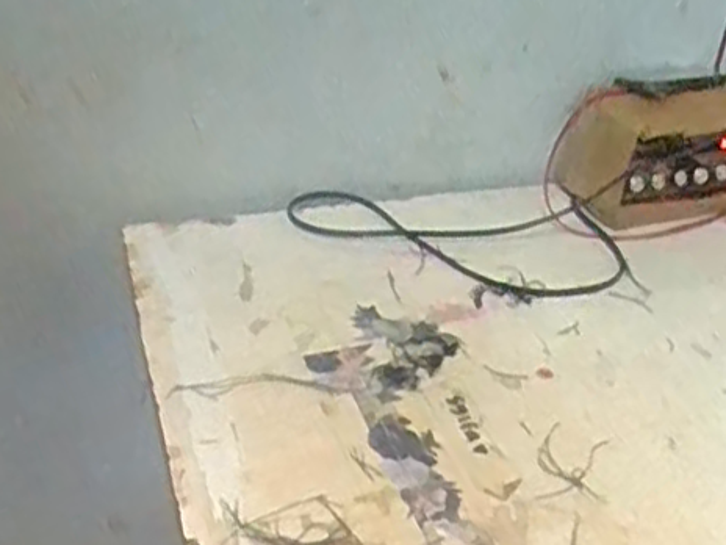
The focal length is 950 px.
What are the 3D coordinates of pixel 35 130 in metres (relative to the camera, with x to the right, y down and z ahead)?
(-0.180, -0.078, 0.527)

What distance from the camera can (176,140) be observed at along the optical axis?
0.595m

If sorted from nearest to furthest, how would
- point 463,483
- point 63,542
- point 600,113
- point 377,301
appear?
point 463,483 < point 377,301 < point 600,113 < point 63,542

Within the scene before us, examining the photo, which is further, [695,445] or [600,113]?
[600,113]

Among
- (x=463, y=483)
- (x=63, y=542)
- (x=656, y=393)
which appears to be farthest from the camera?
(x=63, y=542)

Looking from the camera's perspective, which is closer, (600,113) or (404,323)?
(404,323)

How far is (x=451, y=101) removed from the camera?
662 mm

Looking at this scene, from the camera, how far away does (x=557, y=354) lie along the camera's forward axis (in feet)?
1.753

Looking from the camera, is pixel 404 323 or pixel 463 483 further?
pixel 404 323

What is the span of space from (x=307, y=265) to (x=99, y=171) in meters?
0.147

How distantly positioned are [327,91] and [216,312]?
165 millimetres

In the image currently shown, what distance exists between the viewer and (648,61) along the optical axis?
688 millimetres

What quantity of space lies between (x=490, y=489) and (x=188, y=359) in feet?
0.594

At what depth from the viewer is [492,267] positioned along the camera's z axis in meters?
0.607

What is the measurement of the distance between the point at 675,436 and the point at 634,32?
32.3 cm

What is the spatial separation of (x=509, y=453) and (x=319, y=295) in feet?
0.513

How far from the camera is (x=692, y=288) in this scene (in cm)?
59.9

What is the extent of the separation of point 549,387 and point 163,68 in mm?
264

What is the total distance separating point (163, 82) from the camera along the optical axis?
19.74 inches

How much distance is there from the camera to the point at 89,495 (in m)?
0.762

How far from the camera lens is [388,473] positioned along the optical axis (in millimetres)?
455

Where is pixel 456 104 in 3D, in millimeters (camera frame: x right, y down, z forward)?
(66, -118, 666)

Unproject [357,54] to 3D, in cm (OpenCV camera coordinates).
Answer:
(-0.3, -13.7, 59.5)
